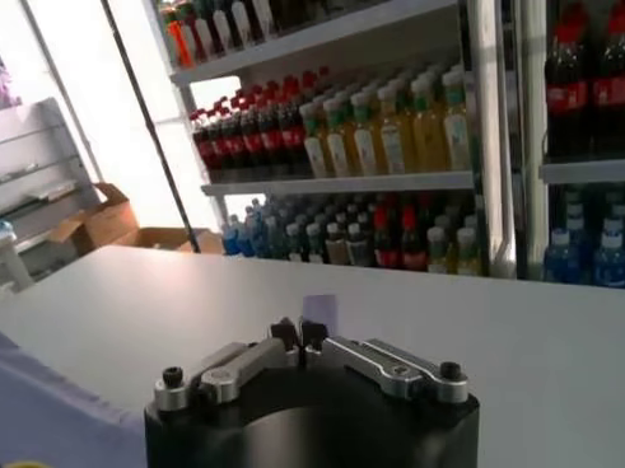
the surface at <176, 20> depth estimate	1.213 m
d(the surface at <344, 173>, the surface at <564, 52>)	0.508 m
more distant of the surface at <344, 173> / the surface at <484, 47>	The surface at <344, 173>
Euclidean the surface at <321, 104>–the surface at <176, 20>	0.532 m
